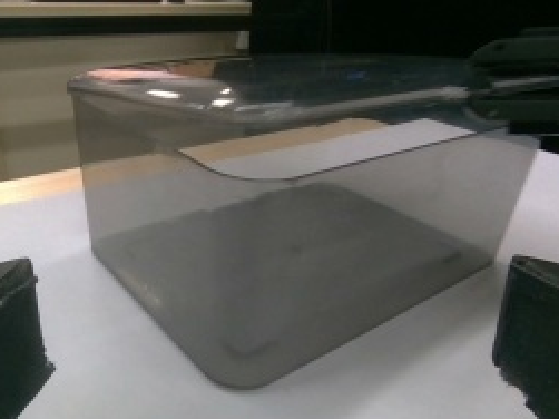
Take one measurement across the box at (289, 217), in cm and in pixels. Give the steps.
True span ≈ 25.0 cm
Edge pixels: (92, 236), (518, 195)
Span in pixels = sqrt((518 - 92)^2 + (236 - 195)^2) = 428 px
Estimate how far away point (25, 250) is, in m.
0.303
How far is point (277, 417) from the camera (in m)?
0.198
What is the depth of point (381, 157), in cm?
18.7
